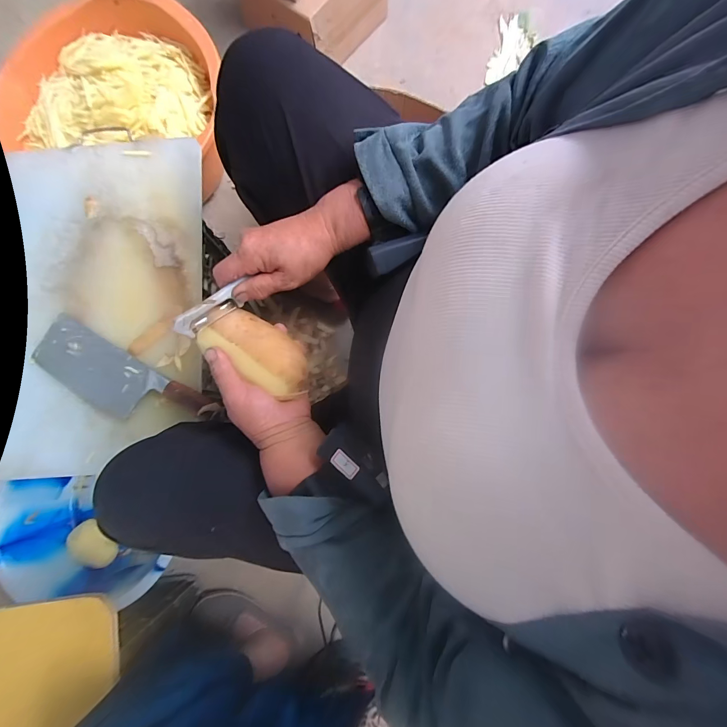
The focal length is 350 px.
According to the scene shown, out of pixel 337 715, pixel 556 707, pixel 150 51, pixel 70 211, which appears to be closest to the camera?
pixel 556 707

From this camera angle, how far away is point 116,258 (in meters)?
0.581

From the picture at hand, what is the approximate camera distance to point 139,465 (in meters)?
0.346

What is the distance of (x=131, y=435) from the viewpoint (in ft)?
1.773

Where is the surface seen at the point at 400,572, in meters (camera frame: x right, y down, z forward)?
(0.028, 0.157, 0.260)

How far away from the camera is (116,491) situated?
33.0cm

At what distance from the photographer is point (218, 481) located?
33.8 cm

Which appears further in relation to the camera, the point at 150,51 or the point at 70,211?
the point at 150,51

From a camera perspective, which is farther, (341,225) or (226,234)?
(226,234)

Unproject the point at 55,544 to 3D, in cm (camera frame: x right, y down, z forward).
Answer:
(-65.0, 38.2, 73.0)

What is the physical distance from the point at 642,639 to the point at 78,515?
3.378ft

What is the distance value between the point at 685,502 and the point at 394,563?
7.98 inches

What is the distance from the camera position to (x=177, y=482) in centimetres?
33.6

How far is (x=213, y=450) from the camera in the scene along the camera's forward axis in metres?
0.361

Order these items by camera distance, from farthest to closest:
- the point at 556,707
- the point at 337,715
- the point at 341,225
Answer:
the point at 337,715, the point at 341,225, the point at 556,707

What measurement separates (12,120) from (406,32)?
96.7 cm

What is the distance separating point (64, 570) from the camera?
0.703 m

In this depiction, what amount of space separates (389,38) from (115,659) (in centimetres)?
141.4

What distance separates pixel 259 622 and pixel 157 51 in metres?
1.226

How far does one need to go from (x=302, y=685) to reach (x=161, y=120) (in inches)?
42.50

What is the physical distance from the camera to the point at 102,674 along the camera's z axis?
1.592 ft

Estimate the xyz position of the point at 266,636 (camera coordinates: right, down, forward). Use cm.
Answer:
(-18.2, 51.2, 65.0)

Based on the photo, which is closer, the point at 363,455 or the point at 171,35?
the point at 363,455
